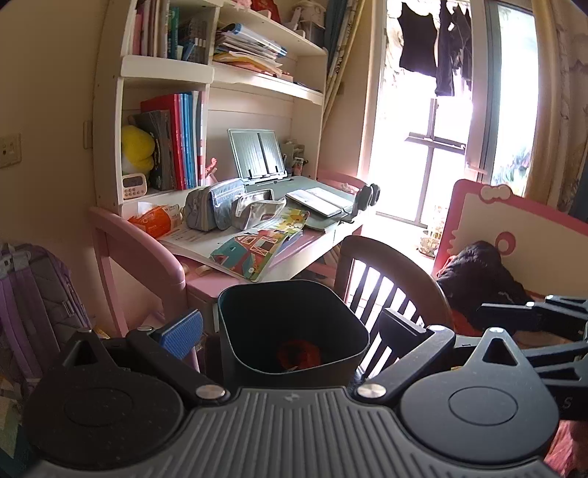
- pixel (511, 232) farther than pixel (232, 328) by (centimetres): 47
- pixel (421, 143) farther than pixel (91, 83) by (centimetres): 201
- pixel (194, 199) farther than pixel (494, 314) by (centimetres): 46
- pixel (173, 111) depth estimate (centimetres): 63
